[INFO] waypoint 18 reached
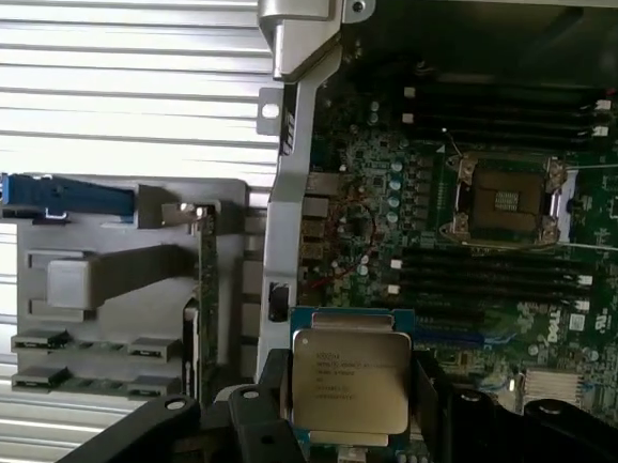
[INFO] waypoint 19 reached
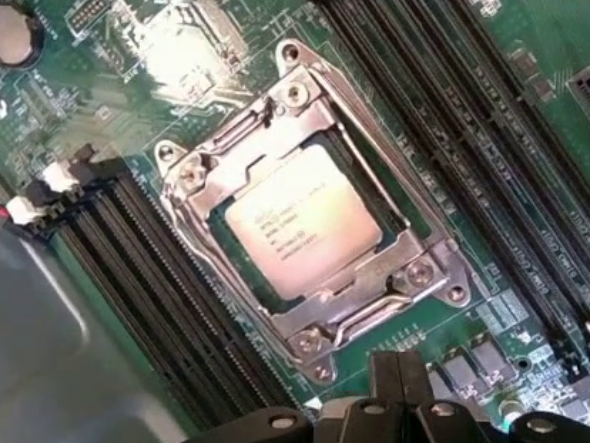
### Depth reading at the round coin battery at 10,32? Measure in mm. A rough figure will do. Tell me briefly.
It's 206 mm away.

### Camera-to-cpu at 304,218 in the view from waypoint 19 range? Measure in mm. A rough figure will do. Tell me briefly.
183 mm.

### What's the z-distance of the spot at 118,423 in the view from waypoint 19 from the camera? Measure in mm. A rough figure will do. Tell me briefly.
Somewhere near 208 mm.

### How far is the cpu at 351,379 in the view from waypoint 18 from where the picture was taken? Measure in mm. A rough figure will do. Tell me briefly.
Depth: 132 mm.

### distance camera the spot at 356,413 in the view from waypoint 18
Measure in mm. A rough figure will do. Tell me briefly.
131 mm, roughly.

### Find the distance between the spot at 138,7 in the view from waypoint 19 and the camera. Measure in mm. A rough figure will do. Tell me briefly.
195 mm from the camera.

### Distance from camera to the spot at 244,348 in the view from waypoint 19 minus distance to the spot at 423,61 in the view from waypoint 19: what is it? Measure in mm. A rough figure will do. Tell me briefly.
Approximately 39 mm.

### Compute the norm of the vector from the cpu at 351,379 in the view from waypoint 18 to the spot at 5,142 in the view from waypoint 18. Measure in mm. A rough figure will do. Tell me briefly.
Close to 425 mm.

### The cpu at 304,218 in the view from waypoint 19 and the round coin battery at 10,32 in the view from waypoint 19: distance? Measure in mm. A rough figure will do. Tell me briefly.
Looks like 124 mm.

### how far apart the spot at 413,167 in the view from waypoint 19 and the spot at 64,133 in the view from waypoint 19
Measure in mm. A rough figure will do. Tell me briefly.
Just about 128 mm.

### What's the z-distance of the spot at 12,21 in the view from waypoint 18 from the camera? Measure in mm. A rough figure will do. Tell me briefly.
It's roughly 398 mm from the lens.

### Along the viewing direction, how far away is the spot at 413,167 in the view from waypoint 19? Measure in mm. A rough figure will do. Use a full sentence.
The camera is 175 mm from the spot at 413,167 in the view from waypoint 19.

